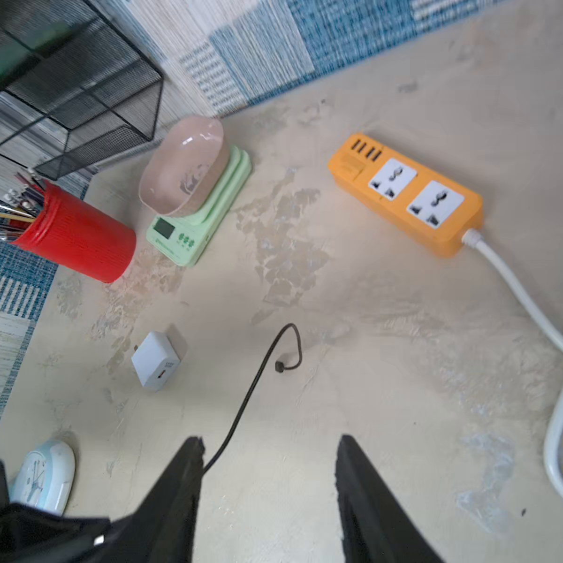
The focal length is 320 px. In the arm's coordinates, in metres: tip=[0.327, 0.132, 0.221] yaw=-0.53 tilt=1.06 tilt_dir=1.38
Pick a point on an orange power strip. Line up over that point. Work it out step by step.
Orange power strip: at (417, 198)
Where the gripper would land: (406, 463)
Offset right in the image ~ 0.056 m
Offset up in the image ~ 0.201 m
Image right, in the arm's axes = (cos(yaw), sin(yaw)) = (cos(-0.53), sin(-0.53)) = (0.863, -0.506)
Image up, in the arm's axes = (-sin(yaw), cos(yaw)) = (0.506, 0.863)
Move = offset right * image right + offset up * image up = 0.056 * (0.863, -0.506) + 0.201 * (0.506, 0.863) = (0.150, 0.145) m
New position = tip + move = (0.327, 0.132) + (0.150, 0.145) = (0.477, 0.277) m
Distance to move = sqrt(0.150**2 + 0.145**2) = 0.209 m
Lined up before the move (within 0.02 m)? 0.209 >= 0.02, so no
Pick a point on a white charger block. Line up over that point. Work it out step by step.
White charger block: at (154, 358)
Where the gripper would land: (406, 463)
Offset right in the image ~ -0.282 m
Offset up in the image ~ 0.111 m
Image right, in the arm's axes = (cos(yaw), sin(yaw)) = (cos(-0.53), sin(-0.53)) = (0.863, -0.506)
Image up, in the arm's axes = (-sin(yaw), cos(yaw)) = (0.506, 0.863)
Move = offset right * image right + offset up * image up = -0.282 * (0.863, -0.506) + 0.111 * (0.506, 0.863) = (-0.187, 0.238) m
New position = tip + move = (0.327, 0.132) + (-0.187, 0.238) = (0.140, 0.370) m
Distance to move = sqrt((-0.187)**2 + 0.238**2) = 0.303 m
Lined up before the move (within 0.02 m)? 0.303 >= 0.02, so no
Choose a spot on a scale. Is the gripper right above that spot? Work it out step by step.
Scale: at (179, 235)
Where the gripper would land: (406, 463)
Offset right in the image ~ -0.266 m
Offset up in the image ~ 0.282 m
Image right, in the arm's axes = (cos(yaw), sin(yaw)) = (cos(-0.53), sin(-0.53)) = (0.863, -0.506)
Image up, in the arm's axes = (-sin(yaw), cos(yaw)) = (0.506, 0.863)
Move = offset right * image right + offset up * image up = -0.266 * (0.863, -0.506) + 0.282 * (0.506, 0.863) = (-0.087, 0.378) m
New position = tip + move = (0.327, 0.132) + (-0.087, 0.378) = (0.240, 0.510) m
Distance to move = sqrt((-0.087)**2 + 0.378**2) = 0.388 m
Lined up (within 0.02 m)? 0.388 >= 0.02, so no
